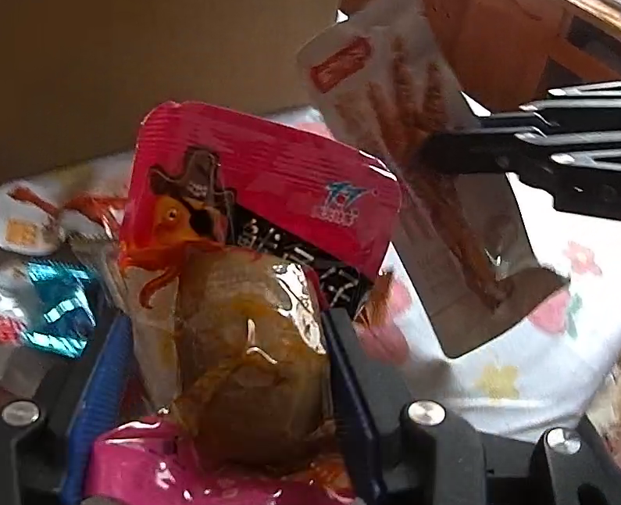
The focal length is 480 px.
Quick one: depth of the surface at (94, 273)? Answer in a sentence.
Answer:
Along the camera's viewing axis, the surface at (94, 273) is 193 millimeters out.
How much deeper does the surface at (10, 398) sit in the image than the surface at (460, 438)? Answer in a sentence.
Answer:
The camera's distance to the surface at (10, 398) is greater than its distance to the surface at (460, 438) by 87 millimeters.
Compute the depth of the surface at (546, 9) in camera coordinates. Answer in a sentence.
Answer:
The surface at (546, 9) has a depth from the camera of 1077 millimeters.
Please determine whether the surface at (214, 455) is closer to the camera than the surface at (548, 289). True or false?
Answer:
True.
What depth would a depth sensor at the camera report for the surface at (77, 271)? Answer in a sentence.
Answer:
The surface at (77, 271) is at a depth of 194 millimeters.
